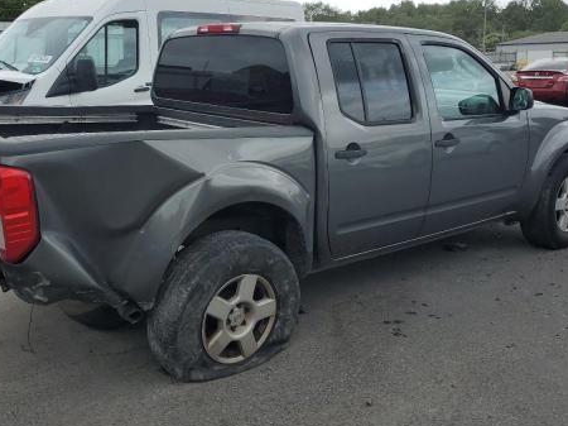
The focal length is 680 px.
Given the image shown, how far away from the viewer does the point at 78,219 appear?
2876mm

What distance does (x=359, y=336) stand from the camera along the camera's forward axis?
392 cm

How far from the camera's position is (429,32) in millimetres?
4558

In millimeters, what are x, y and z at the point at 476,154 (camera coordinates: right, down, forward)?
(1325, -401, 4674)

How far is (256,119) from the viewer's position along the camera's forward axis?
396 centimetres

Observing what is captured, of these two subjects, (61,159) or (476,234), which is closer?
(61,159)

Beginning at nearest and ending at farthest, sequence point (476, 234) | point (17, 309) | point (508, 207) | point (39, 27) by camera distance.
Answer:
point (17, 309) < point (508, 207) < point (476, 234) < point (39, 27)

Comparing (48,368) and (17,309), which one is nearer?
(48,368)

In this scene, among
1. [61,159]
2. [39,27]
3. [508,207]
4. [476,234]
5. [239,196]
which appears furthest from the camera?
[39,27]

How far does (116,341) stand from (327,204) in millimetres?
1421

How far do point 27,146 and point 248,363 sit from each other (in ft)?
5.07

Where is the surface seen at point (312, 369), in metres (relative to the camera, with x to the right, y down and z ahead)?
(0.15, 0.80, 3.50)

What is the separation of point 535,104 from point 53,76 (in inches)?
200

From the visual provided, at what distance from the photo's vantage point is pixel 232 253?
10.7 feet

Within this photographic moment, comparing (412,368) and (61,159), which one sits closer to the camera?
(61,159)

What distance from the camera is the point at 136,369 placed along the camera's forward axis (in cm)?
349

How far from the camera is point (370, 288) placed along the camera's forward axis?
4689 millimetres

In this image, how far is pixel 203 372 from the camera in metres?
3.32

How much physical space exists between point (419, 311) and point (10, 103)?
513 cm

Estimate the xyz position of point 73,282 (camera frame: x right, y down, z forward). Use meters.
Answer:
(-0.91, 0.30, 2.92)

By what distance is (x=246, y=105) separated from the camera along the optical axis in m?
4.03

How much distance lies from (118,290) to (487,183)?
9.53 feet

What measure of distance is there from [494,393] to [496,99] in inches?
94.9
